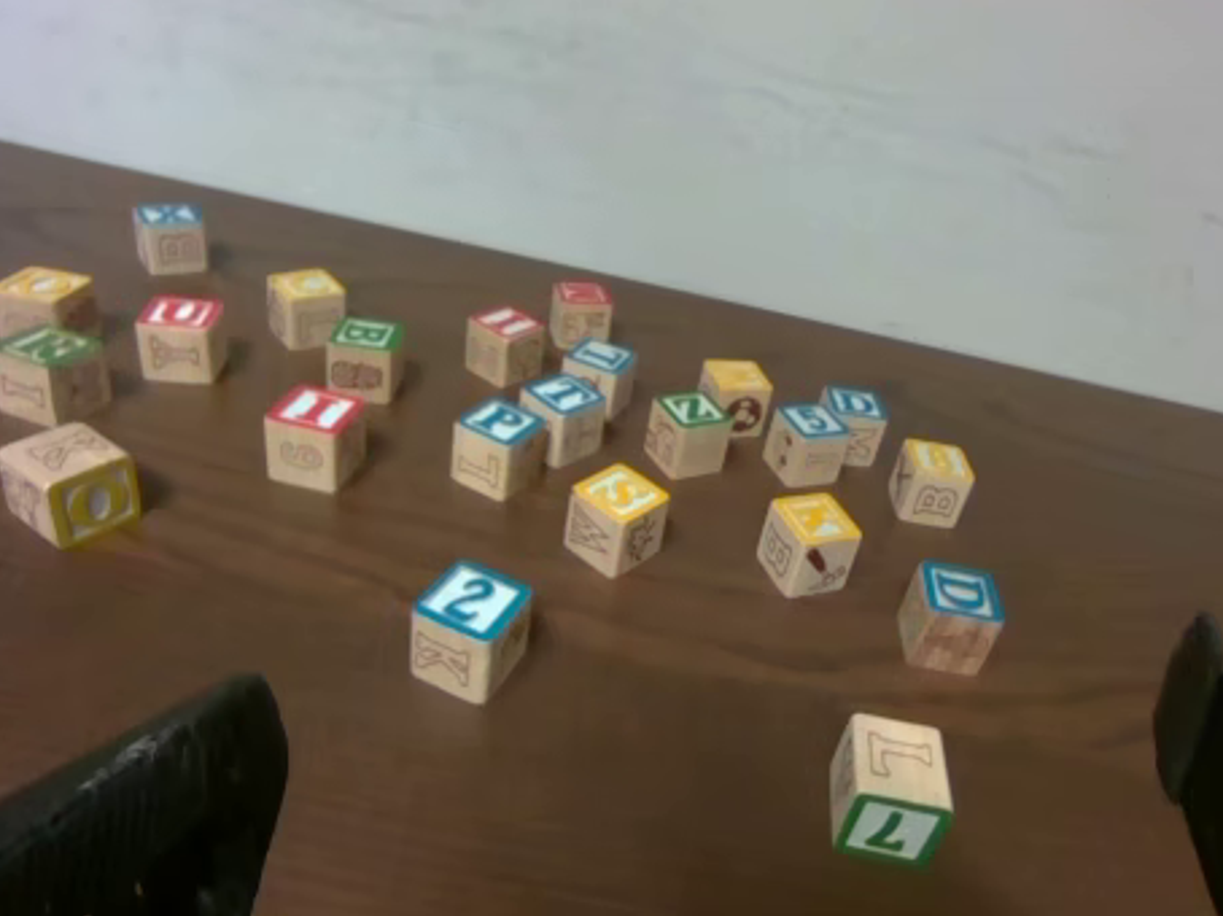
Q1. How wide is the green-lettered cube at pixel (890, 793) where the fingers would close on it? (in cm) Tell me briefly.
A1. 3.7 centimeters, roughly.

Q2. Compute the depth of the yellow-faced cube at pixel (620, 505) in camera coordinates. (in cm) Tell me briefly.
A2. 34.9 centimeters or so.

